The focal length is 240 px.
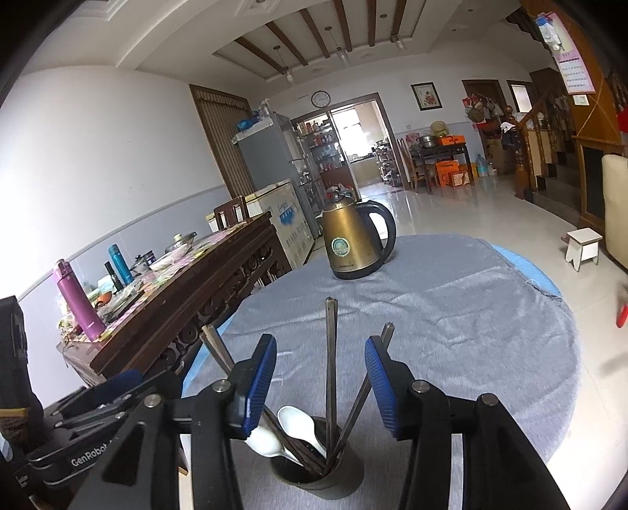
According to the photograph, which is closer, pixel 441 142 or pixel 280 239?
pixel 280 239

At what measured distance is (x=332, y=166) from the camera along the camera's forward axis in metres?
4.43

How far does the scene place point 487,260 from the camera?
1.621ft

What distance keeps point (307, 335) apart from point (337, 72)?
490.8 centimetres

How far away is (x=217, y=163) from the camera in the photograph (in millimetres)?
2361

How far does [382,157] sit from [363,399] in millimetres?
5073

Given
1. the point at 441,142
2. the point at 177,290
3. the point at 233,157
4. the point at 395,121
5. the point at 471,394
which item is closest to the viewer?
the point at 471,394

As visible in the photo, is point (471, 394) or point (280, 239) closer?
point (471, 394)

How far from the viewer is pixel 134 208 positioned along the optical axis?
131.2cm

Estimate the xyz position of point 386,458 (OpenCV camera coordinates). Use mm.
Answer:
(85, 224, 228)

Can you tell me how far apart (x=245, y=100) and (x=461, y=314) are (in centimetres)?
444.3

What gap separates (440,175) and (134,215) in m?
4.33

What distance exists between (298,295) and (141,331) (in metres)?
0.44

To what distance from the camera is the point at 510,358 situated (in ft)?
0.87

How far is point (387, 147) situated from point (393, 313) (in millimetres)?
4760

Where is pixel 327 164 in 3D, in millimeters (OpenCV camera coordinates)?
(179, -2214, 4396)

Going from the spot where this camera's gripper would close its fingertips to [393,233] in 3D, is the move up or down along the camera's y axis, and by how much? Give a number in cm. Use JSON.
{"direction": "up", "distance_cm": 15.2}

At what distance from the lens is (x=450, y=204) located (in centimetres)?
273.0

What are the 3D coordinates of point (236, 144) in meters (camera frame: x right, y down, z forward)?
(-1.097, -1.794, 2.776)

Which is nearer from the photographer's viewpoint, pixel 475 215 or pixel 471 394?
pixel 471 394

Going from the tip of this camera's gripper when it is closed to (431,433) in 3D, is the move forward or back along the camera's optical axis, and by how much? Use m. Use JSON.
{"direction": "back", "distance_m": 0.074}

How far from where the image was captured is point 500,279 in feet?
1.37

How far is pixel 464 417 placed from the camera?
0.201ft

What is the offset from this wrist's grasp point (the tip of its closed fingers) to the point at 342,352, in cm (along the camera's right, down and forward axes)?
(4.4, 10.4, 30.5)

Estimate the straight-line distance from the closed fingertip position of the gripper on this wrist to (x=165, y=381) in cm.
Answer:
11.4

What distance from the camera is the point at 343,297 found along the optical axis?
0.60 metres

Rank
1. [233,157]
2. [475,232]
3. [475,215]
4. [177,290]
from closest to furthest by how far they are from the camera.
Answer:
[177,290], [475,232], [475,215], [233,157]
